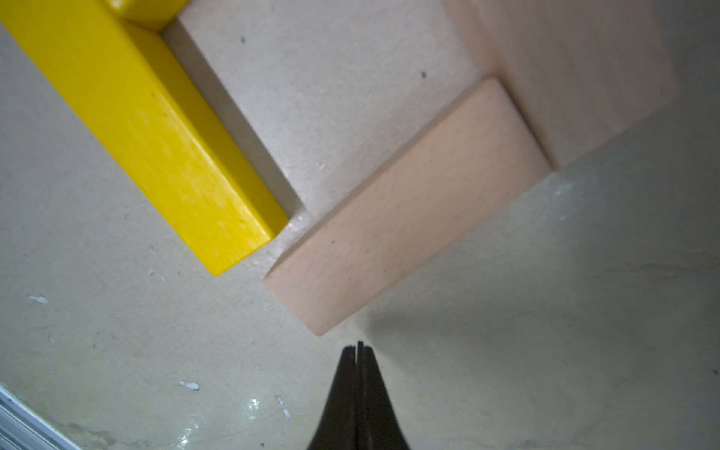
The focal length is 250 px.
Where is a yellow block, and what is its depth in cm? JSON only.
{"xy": [108, 63], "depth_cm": 7.0}
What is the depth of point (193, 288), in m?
0.110
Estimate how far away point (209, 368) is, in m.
0.125
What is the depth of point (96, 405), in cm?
14.1
